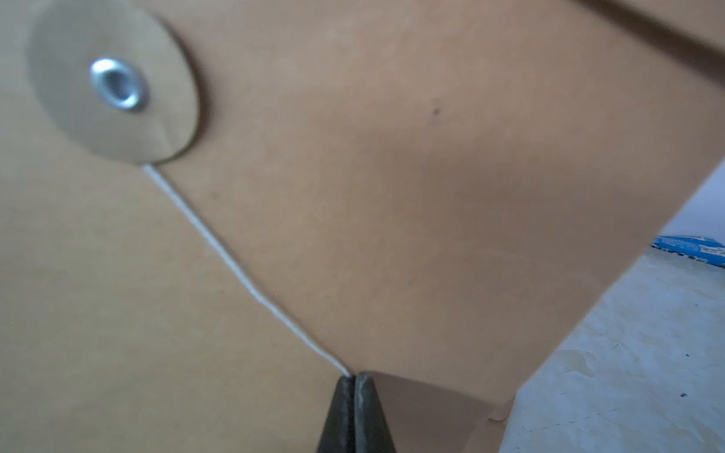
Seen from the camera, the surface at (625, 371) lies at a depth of 13.9 inches.
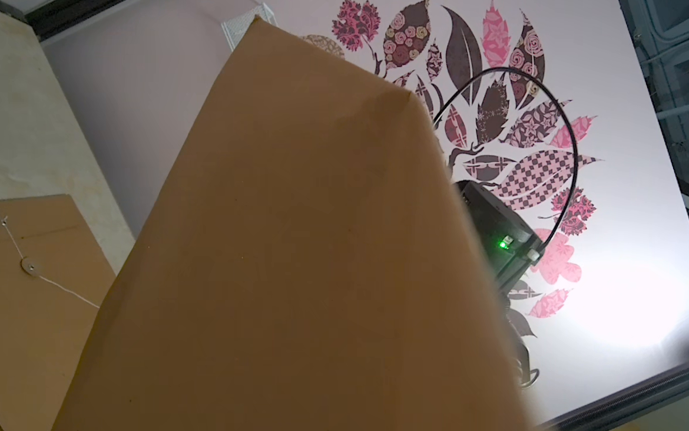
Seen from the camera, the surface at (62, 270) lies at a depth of 21.4 inches.
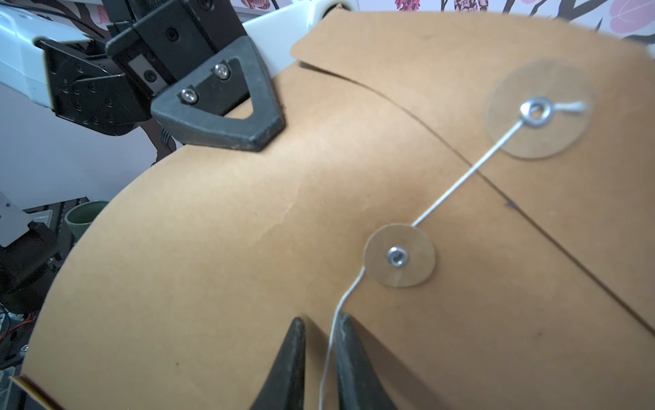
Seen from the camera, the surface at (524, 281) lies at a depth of 2.6 inches.
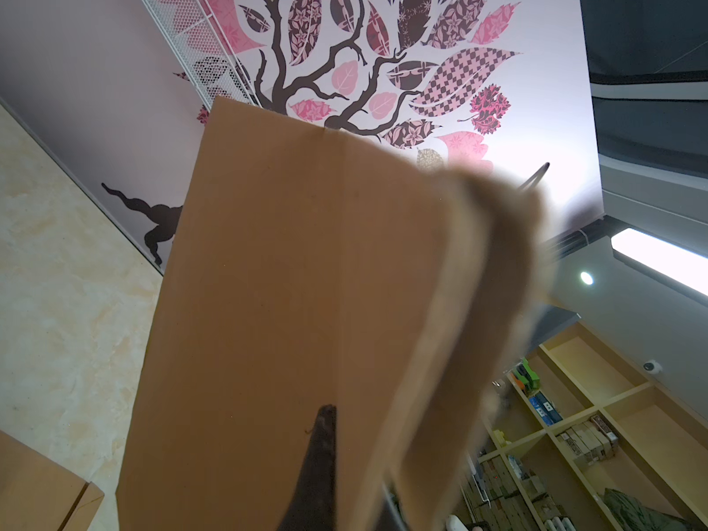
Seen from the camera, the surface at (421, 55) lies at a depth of 21.5 inches.
